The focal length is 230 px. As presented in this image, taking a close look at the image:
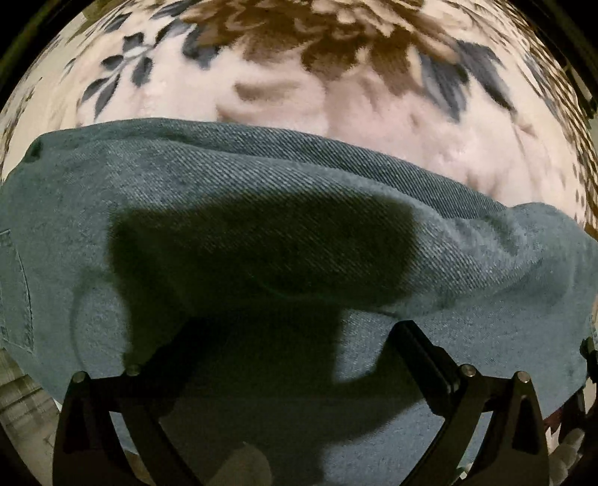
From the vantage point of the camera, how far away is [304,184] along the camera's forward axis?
64 mm

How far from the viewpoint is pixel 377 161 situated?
7.0cm

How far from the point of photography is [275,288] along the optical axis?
0.247 ft

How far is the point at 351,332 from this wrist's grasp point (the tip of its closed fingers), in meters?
0.051

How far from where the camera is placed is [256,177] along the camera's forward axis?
64 mm

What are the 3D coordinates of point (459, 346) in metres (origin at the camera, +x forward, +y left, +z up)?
(0.086, -0.078, -0.046)

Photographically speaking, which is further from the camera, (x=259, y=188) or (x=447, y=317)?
(x=447, y=317)

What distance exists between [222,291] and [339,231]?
0.146 ft

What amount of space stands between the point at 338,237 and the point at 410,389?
0.085m

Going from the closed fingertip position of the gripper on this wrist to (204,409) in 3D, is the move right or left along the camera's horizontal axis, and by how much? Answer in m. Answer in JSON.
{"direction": "left", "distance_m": 0.044}

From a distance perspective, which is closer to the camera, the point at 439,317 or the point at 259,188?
the point at 259,188

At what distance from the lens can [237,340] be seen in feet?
0.265

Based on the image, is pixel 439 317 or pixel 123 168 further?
pixel 439 317

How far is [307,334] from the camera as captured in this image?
0.270ft

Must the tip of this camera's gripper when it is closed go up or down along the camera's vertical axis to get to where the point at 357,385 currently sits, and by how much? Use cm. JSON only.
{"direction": "down", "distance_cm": 2.3}

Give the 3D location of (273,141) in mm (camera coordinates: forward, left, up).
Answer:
(69, 9, 37)

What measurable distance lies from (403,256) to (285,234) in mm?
37

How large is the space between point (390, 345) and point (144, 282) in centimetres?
10.4

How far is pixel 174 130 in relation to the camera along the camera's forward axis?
6.6 cm

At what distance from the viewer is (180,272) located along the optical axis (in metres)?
0.074

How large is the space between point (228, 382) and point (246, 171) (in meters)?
0.080

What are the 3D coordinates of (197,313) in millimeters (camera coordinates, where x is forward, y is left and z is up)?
(81, 41, -24)

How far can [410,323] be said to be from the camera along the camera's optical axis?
0.085 m

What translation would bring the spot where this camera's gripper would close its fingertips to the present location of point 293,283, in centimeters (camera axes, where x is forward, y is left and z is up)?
(-5.7, 0.2, 2.5)

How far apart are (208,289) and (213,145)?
5.0 centimetres
